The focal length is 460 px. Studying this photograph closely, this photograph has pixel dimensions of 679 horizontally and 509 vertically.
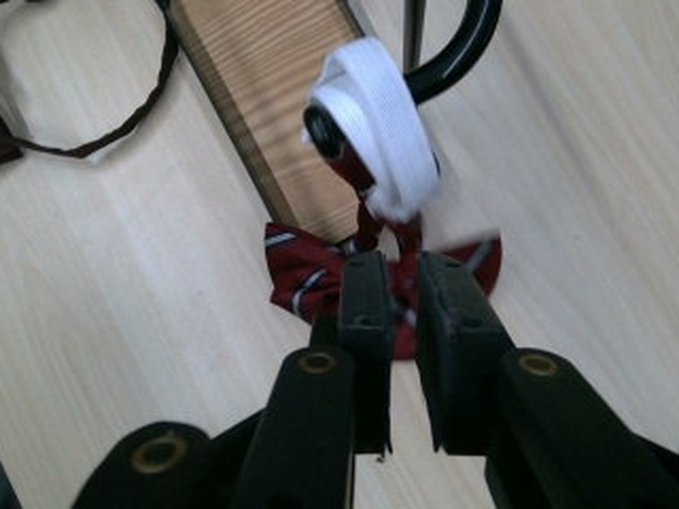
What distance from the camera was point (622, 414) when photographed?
0.28 metres

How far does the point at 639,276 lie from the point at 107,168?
0.34 meters

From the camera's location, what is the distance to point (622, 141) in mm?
283

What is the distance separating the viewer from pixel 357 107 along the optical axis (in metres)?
0.10

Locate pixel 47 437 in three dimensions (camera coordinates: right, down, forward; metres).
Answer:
(-0.184, 0.116, 0.296)

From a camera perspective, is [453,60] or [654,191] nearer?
[453,60]

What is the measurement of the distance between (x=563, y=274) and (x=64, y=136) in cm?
33.1

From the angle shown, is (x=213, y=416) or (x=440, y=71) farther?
(x=213, y=416)

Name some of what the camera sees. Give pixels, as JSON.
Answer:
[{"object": "white band", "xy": [382, 128]}]

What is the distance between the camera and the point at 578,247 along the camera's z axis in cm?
28.2

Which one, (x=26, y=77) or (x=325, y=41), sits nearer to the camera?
(x=325, y=41)

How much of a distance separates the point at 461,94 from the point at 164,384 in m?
0.26

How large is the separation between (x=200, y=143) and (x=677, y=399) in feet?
1.11

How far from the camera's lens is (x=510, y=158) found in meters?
0.29

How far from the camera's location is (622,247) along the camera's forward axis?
0.28 m

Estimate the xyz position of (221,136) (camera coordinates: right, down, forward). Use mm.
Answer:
(-75, -76, 298)

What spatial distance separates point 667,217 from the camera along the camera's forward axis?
279 millimetres

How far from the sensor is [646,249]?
27.9 centimetres
